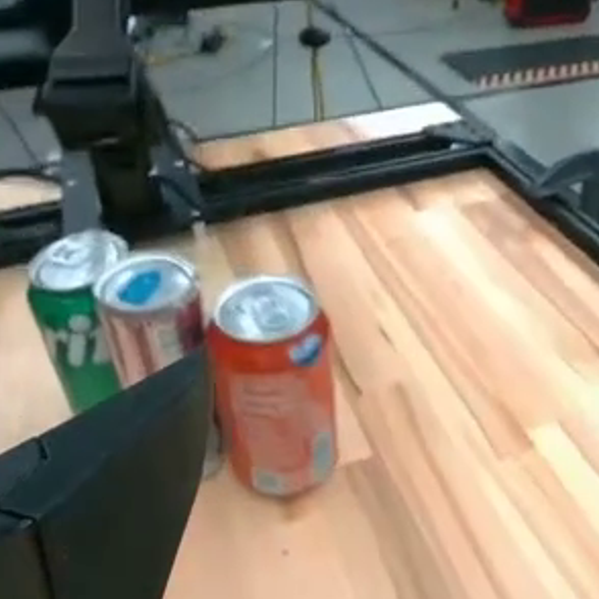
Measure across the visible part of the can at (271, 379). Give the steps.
Real size ≈ 12.6 cm
Opposite edges: (265, 275), (278, 495)
Size in the image = sqrt((278 - 265)^2 + (495 - 275)^2) = 220 px
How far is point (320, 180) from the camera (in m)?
0.665
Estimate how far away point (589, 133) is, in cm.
265.6
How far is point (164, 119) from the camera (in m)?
0.578
